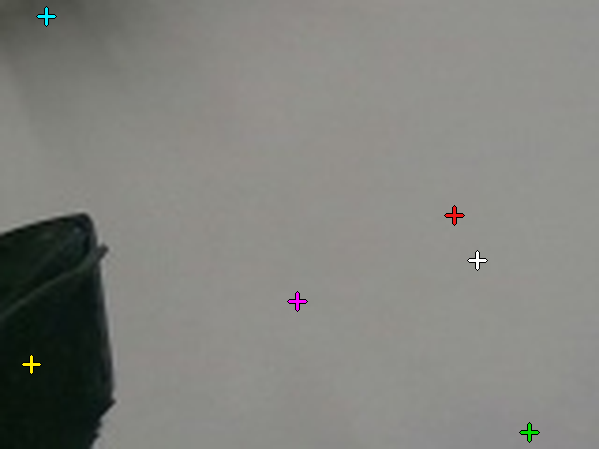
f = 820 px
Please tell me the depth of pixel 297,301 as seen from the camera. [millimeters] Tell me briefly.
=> Pixel 297,301 lies at roughly 234mm from the camera.
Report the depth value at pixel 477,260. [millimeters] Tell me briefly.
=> The distance from the camera to pixel 477,260 is 232mm.
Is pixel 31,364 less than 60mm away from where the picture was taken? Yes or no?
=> no
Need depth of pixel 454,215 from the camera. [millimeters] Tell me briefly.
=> The range from the camera to pixel 454,215 is 248mm.
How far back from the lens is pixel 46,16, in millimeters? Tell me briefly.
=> The camera is separated from pixel 46,16 by 406mm.
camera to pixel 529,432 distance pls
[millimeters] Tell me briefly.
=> Measured from the camera, pixel 529,432 is 185mm away.
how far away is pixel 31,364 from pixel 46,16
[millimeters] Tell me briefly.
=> Between pixel 46,16 and pixel 31,364, the distance is 359mm.
